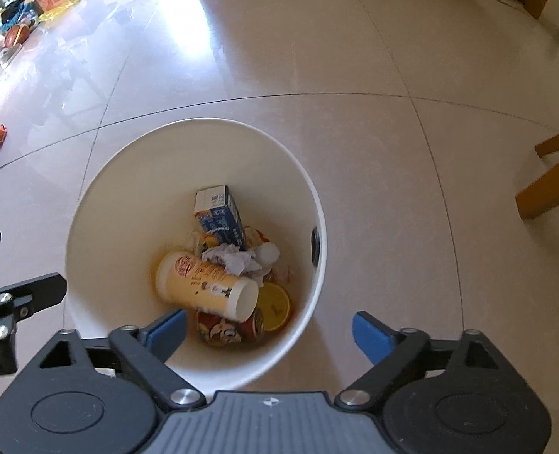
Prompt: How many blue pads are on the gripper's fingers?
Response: Two

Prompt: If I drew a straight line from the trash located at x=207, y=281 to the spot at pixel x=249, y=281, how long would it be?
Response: 5.2 cm

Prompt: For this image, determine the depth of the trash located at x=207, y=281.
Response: 34.3 cm

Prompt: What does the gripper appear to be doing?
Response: Putting items into or taking them out of a bin

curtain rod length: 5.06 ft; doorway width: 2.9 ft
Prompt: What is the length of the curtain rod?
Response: 5.06 ft

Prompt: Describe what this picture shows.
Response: A black gripper with blue pads is held above a round white bin containing a crumpled tissue, an orange cylindrical container and other small items, on a shiny tiled floor.

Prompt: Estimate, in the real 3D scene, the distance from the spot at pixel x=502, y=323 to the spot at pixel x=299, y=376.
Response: 41.7 cm

